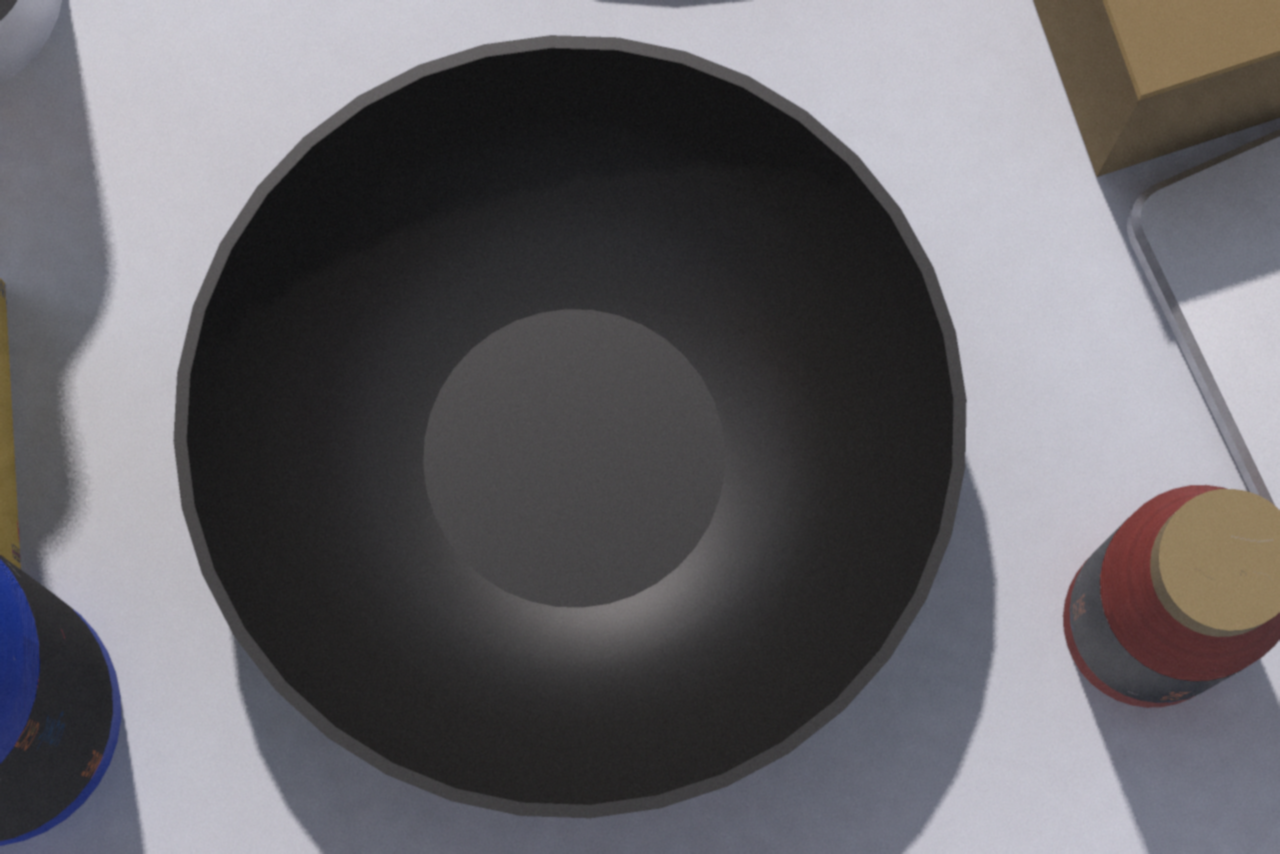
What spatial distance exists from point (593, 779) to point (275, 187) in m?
0.155

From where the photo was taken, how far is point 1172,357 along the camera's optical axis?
89.6cm

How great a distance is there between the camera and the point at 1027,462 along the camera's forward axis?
0.892 m

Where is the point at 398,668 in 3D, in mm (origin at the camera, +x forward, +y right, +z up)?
(863, -57, -57)

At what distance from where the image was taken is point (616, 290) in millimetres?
893

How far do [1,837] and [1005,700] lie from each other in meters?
0.241

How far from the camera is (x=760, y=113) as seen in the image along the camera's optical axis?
85.0cm

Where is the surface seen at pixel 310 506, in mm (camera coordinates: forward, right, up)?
(872, -79, -19)

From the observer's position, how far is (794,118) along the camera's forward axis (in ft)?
2.767

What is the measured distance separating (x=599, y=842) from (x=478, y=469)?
95 mm

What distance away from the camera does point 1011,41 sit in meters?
0.909

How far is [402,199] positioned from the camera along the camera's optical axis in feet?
2.871

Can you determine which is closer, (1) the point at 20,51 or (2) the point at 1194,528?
(2) the point at 1194,528

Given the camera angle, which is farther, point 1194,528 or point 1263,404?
point 1263,404

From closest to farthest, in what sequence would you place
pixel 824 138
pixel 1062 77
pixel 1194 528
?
1. pixel 1194 528
2. pixel 824 138
3. pixel 1062 77

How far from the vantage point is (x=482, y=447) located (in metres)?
0.888

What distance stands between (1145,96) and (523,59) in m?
0.144

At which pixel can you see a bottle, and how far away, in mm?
(1178, 596), 766 mm
